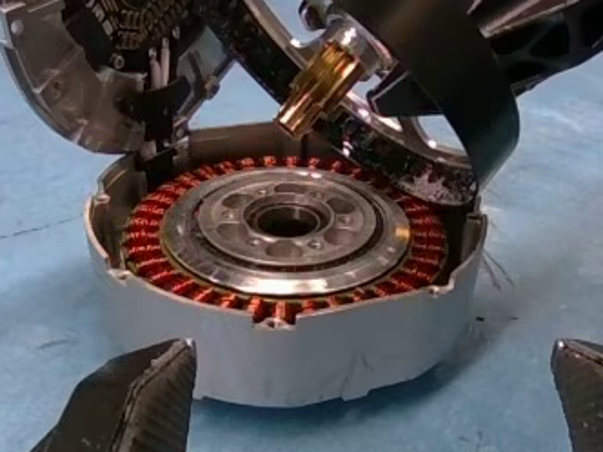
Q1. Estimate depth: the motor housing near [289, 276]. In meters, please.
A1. 0.150 m

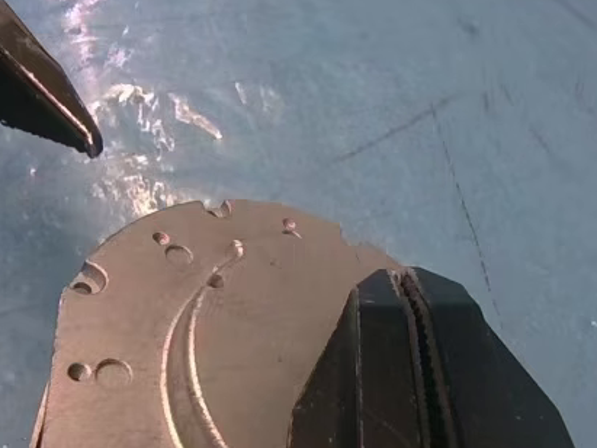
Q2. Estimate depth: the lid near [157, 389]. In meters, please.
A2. 0.101 m

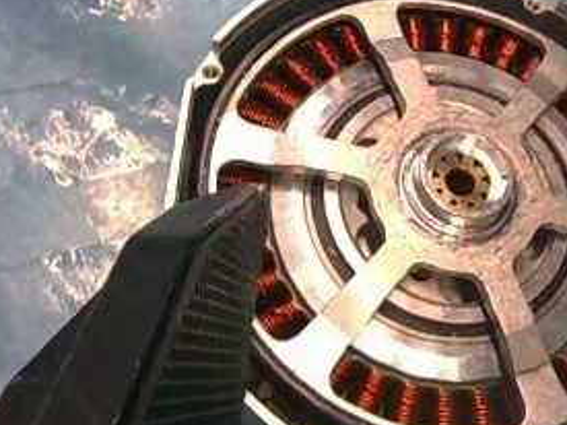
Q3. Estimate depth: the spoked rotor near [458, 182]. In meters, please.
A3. 0.141 m

